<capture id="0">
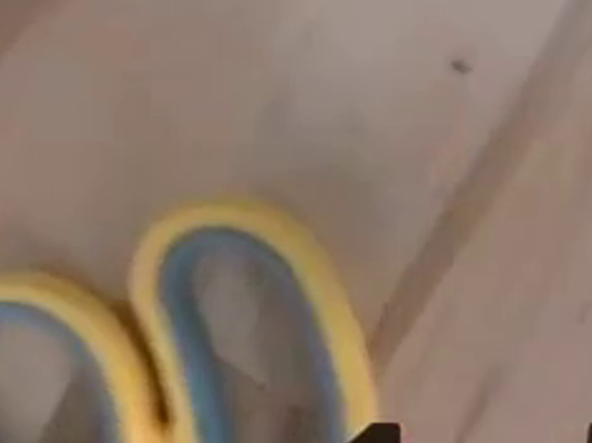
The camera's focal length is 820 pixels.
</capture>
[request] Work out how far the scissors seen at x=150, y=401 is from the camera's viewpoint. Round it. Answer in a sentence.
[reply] That's 14 centimeters.
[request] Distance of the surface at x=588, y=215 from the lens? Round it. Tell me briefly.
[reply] Somewhere near 13 centimeters.
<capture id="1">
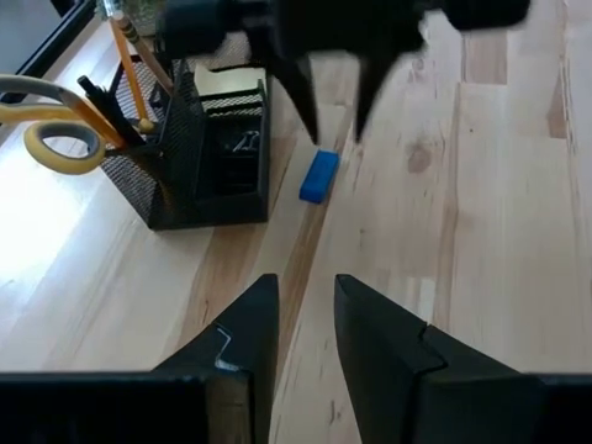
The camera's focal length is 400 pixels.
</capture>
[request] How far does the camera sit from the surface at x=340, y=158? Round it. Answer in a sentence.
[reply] I'd say 36 centimeters.
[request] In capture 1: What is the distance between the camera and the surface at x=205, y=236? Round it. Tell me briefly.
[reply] 33 centimeters or so.
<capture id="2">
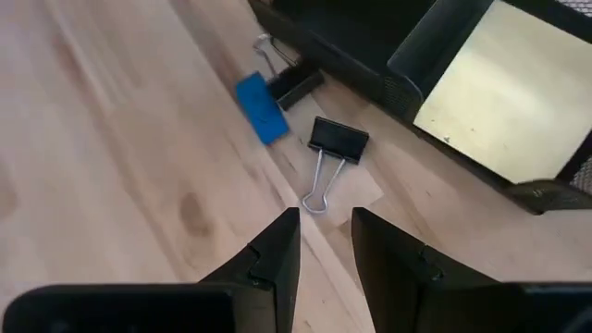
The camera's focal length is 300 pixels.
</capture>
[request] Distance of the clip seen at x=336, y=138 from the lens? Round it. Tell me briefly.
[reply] Around 18 centimeters.
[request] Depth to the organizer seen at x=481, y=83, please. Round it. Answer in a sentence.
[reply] The organizer seen at x=481, y=83 sits about 17 centimeters away.
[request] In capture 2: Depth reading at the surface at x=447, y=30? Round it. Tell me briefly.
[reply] Roughly 17 centimeters from the viewpoint.
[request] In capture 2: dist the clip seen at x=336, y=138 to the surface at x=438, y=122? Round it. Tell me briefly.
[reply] roughly 6 centimeters
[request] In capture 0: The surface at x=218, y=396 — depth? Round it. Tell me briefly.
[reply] Somewhere near 14 centimeters.
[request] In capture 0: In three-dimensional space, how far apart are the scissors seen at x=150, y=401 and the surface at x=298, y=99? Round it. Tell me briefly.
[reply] Looks like 5 centimeters.
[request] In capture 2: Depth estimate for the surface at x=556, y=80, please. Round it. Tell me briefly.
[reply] Maybe 16 centimeters.
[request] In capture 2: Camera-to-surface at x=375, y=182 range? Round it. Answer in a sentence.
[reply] The camera is 18 centimeters from the surface at x=375, y=182.
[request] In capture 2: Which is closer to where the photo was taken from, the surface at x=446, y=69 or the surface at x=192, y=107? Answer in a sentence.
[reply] The surface at x=446, y=69 is closest.
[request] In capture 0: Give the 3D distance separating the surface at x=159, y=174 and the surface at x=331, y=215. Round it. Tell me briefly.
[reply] Just about 3 centimeters.
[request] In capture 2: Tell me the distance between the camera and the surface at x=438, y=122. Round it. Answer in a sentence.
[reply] Its depth is about 17 centimeters.
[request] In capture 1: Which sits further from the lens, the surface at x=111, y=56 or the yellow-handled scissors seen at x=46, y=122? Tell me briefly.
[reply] The surface at x=111, y=56, I'd say.
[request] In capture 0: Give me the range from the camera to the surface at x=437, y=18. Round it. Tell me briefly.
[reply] 13 centimeters from the camera.
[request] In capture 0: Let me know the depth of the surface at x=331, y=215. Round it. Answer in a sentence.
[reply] I'd estimate 13 centimeters.
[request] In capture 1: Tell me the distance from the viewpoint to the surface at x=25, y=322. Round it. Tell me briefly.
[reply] 31 centimeters from the camera.
